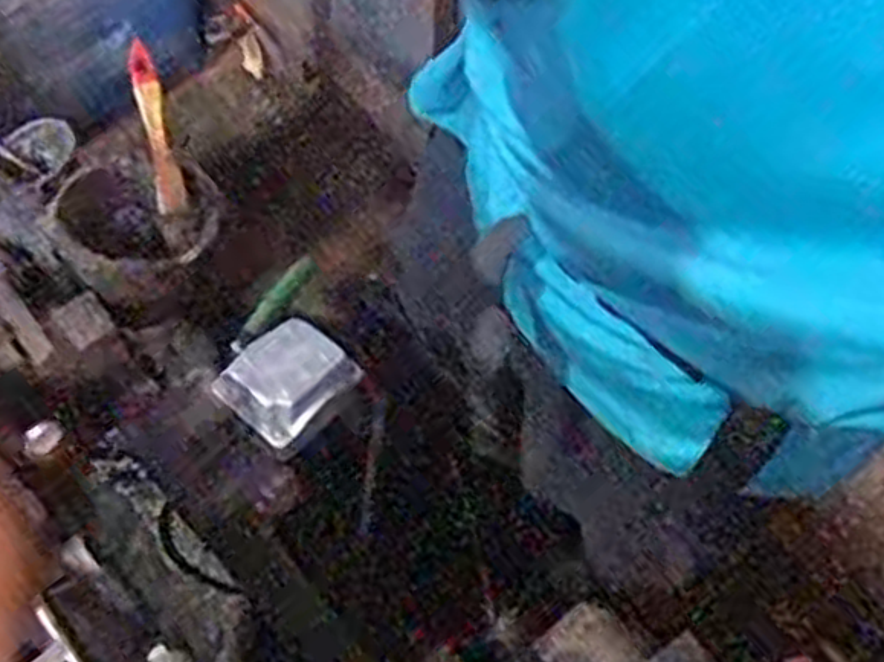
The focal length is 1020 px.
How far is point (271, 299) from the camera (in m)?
0.783
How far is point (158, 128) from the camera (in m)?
0.788
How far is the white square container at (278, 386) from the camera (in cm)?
72.3
